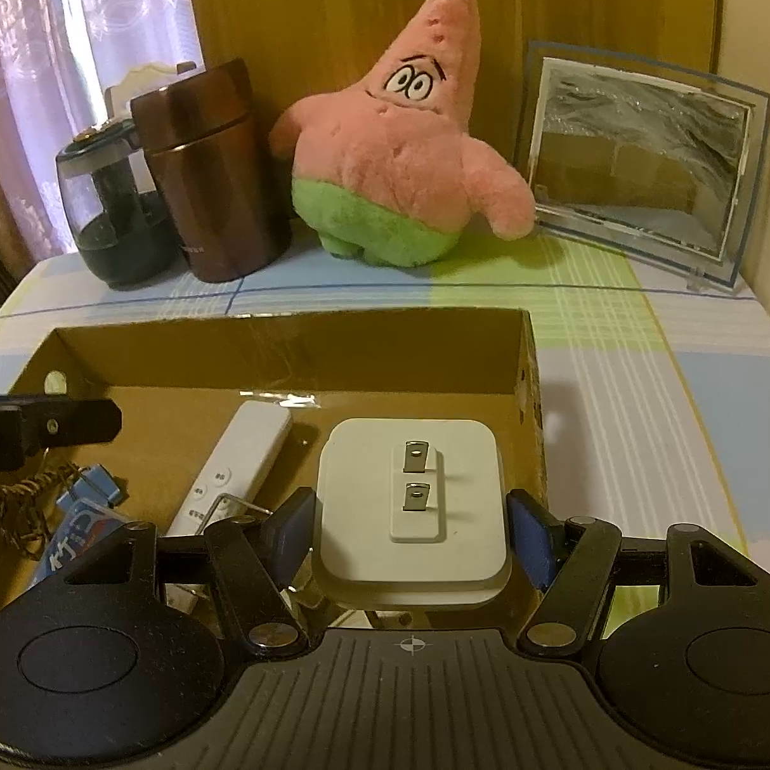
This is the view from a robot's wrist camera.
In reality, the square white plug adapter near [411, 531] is 49 mm wide.
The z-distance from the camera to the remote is 239 mm.
